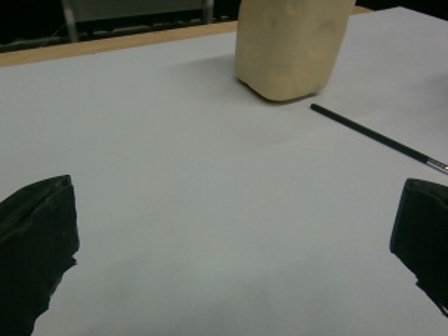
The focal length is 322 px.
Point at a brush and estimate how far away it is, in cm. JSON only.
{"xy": [395, 144], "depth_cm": 28.4}
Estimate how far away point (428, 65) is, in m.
0.417
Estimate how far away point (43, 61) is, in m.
0.410
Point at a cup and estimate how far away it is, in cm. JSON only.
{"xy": [290, 44], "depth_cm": 27.8}
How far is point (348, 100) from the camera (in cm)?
34.0
